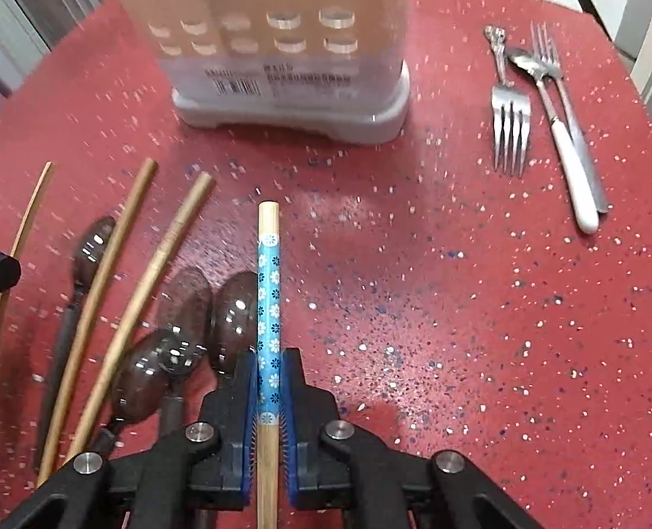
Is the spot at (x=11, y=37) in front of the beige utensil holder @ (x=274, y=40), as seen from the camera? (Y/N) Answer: N
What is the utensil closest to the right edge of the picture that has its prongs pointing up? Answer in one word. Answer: Fork
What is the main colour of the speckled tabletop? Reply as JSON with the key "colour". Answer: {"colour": "red"}
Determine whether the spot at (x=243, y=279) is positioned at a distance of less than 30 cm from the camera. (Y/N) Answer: Y
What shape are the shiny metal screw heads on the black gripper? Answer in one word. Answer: Round
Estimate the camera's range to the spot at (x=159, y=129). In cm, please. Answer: 23.3 cm
